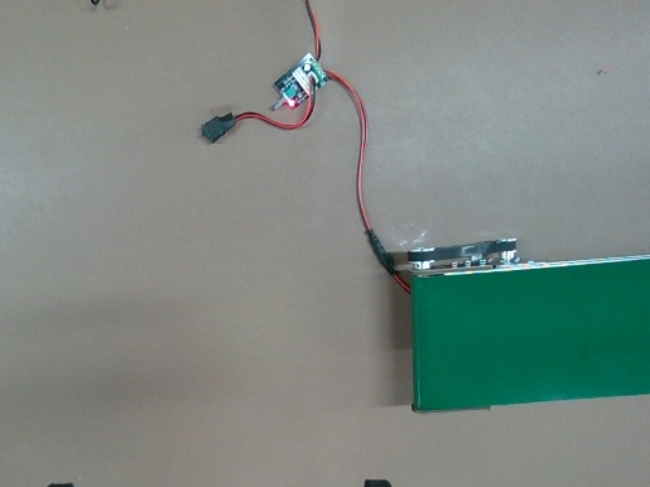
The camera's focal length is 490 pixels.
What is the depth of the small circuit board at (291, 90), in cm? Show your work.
True span ≈ 6.5 cm
Endpoints: (272, 107), (319, 66)
Apparent span = √((319 - 272)² + (107 - 66)²) = 62 px
Depth = focal length · true span / apparent span = 490 · 6.5 / 62 = 51.4 cm
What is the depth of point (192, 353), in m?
0.60
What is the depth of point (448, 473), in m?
0.62
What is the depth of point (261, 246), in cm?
57.0
